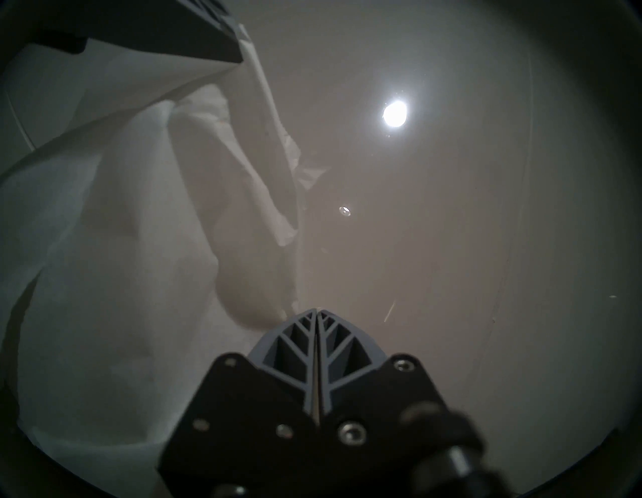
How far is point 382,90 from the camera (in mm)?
191

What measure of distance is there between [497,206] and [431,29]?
0.913ft

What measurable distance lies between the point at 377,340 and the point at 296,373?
59 millimetres

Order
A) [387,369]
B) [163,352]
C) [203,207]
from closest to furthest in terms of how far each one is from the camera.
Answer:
[387,369] → [163,352] → [203,207]

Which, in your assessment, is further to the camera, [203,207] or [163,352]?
[203,207]

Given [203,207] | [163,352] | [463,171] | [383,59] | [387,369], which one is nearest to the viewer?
[387,369]

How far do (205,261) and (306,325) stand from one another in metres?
0.064

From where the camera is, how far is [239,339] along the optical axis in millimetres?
123

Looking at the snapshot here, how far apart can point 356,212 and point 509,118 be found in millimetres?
221

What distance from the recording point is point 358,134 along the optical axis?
0.168m

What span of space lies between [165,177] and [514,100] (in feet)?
1.178

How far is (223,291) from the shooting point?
0.414 feet

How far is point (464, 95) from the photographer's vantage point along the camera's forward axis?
21.3 cm

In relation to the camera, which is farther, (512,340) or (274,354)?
(512,340)

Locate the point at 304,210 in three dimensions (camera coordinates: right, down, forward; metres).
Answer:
(-0.007, -0.021, 0.140)

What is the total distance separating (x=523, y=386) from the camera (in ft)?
0.396

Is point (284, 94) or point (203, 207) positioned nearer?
point (203, 207)

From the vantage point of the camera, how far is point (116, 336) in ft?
0.345

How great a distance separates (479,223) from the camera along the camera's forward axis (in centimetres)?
15.7

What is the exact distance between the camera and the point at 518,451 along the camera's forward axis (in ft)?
0.347

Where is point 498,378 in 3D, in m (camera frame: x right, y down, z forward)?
(0.104, 0.075, 0.121)

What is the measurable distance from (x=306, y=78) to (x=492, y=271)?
197 millimetres

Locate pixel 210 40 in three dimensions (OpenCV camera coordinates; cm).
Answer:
(-3.6, -7.1, 7.1)
